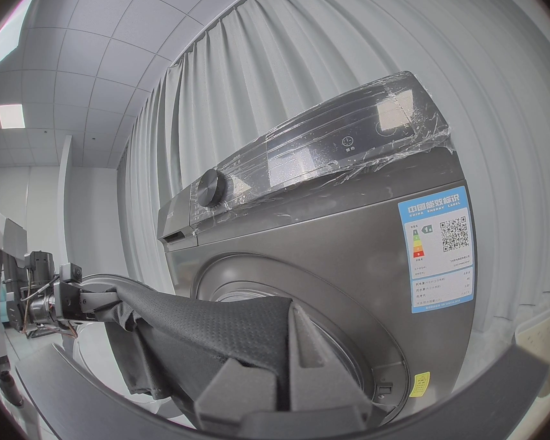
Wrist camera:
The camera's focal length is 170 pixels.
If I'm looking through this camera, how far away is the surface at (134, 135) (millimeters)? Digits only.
1740
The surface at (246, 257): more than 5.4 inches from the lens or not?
Yes.
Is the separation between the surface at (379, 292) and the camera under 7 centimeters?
No.
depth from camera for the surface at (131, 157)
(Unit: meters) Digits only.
1.785
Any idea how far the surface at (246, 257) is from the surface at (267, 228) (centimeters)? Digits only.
6.5
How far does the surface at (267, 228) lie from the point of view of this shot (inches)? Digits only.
8.0
